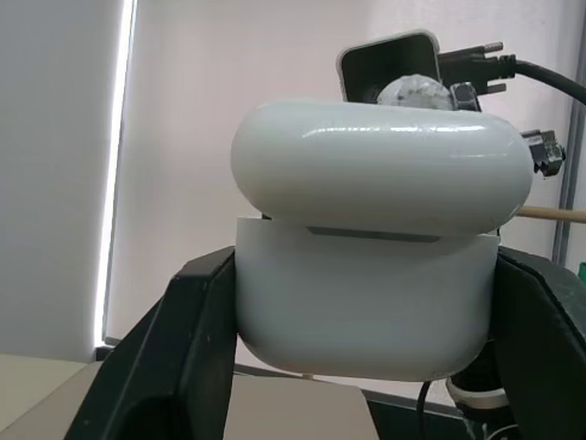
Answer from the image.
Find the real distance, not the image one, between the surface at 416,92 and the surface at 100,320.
110.4 cm
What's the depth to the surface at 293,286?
8.9 cm
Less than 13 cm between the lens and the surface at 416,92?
no
